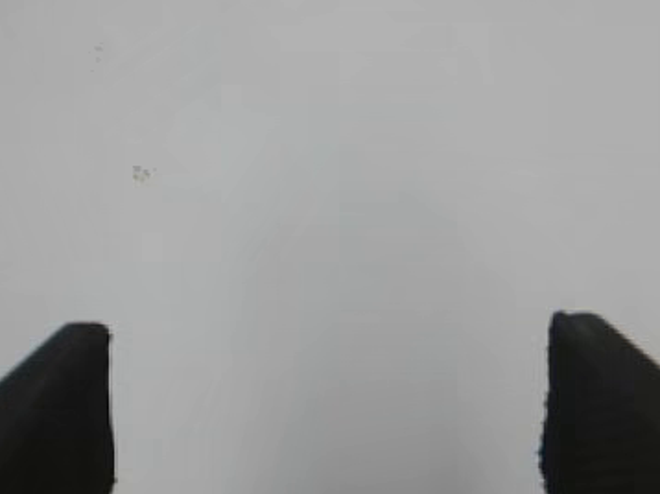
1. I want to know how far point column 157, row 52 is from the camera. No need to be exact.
Roughly 472 millimeters from the viewpoint.
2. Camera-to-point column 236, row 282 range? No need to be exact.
Around 400 millimeters.
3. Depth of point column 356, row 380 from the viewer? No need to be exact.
The depth is 380 millimeters.
